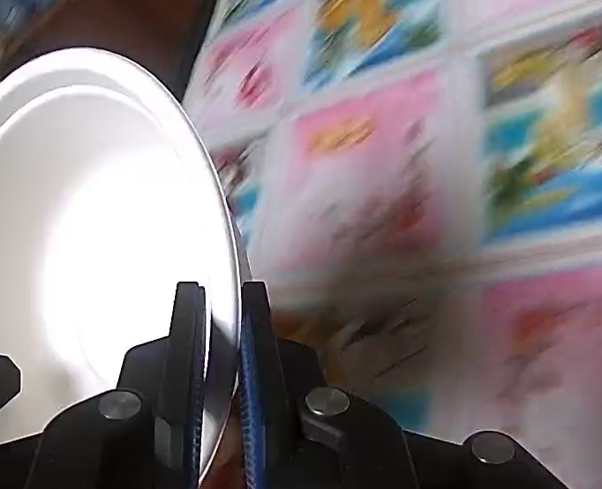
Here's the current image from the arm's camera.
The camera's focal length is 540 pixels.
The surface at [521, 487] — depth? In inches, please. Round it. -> Approximately 3 inches.
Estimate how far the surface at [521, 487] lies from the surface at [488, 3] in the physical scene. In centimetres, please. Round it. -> They're about 33 centimetres apart.
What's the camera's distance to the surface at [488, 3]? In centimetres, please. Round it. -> It's about 32 centimetres away.
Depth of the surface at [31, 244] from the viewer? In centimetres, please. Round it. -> About 20 centimetres from the camera.
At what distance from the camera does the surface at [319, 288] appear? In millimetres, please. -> The depth is 314 millimetres.
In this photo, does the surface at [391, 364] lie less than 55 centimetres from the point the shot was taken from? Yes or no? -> yes
